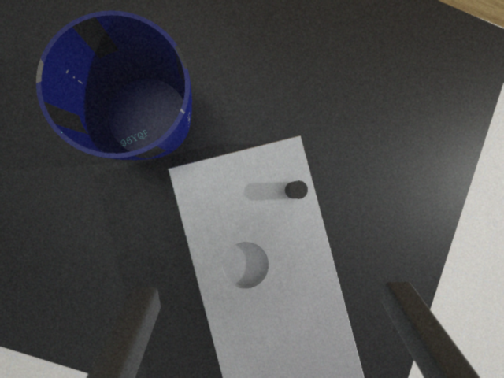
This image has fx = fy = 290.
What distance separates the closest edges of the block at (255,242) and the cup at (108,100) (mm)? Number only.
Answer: 10
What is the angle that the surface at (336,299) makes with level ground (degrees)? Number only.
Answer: 0
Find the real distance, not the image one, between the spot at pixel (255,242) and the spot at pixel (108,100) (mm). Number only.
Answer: 146
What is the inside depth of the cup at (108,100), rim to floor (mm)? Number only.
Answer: 63
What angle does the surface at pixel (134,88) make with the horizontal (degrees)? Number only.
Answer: 0
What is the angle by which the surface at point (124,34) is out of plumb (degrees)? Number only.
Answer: 5
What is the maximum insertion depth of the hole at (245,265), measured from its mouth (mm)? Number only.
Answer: 8
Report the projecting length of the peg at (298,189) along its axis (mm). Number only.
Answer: 15
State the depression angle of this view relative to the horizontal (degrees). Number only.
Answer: 85
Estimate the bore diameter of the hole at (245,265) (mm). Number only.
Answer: 30
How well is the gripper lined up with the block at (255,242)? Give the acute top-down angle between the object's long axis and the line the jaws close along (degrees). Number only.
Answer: 76
